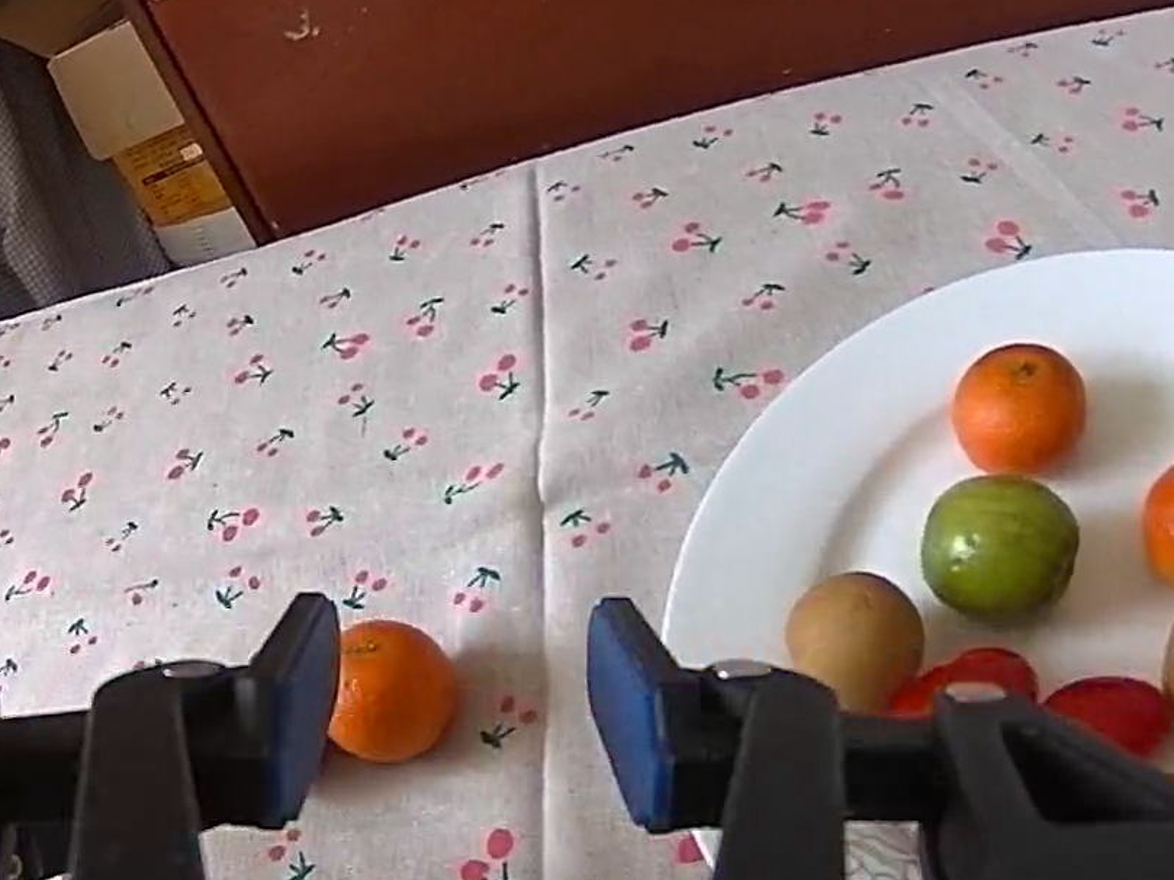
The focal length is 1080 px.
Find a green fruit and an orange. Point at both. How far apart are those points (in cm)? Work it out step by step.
Green fruit: pixel (996, 540), depth ≈ 18.4 cm
Orange: pixel (392, 710), depth ≈ 22.1 cm
Difference across the image ≈ 12.2 cm
Depth difference = 22.1 − 18.4 = 3.7 cm
Total distance = √(difference across the image² + depth difference²) = √(12.2² + 3.7²) = 12.7 cm
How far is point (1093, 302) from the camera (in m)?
0.236
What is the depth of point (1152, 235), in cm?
25.7
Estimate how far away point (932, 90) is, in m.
0.339
